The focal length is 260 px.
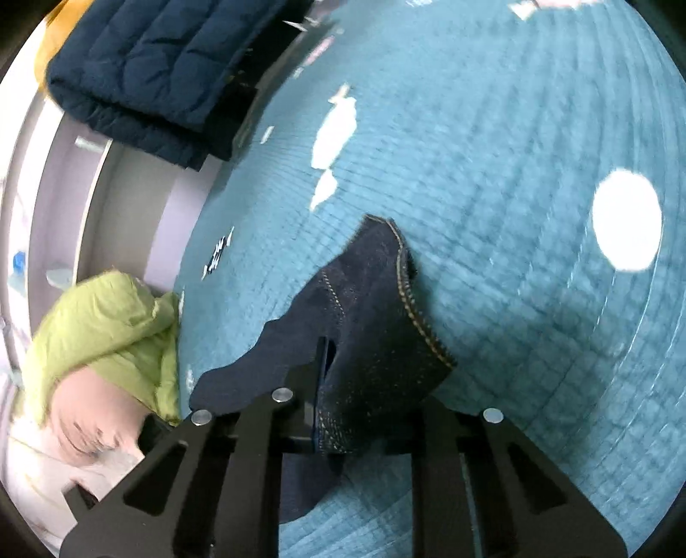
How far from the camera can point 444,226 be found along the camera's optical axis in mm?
121

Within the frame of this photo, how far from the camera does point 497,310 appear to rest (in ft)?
0.305

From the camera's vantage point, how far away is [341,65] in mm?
291

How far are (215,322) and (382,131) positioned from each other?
1.076 ft

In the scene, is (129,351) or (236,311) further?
(129,351)

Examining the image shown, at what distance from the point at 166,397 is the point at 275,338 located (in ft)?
1.563

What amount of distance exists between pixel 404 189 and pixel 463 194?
40 millimetres

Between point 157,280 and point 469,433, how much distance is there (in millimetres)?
1036

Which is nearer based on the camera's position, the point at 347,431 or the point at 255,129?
the point at 347,431

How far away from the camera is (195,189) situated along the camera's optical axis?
73.0cm

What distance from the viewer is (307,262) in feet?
0.679

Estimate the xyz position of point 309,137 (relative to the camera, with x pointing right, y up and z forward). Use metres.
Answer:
(-0.039, 0.168, 0.280)

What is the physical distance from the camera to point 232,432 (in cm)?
6.6

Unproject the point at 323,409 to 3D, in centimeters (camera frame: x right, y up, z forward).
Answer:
(-0.6, -3.9, 7.3)

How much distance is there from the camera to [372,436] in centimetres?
6.9

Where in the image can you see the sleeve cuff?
(386, 309)

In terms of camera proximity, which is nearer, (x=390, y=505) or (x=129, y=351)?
(x=390, y=505)

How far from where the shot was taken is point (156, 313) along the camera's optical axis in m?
0.553
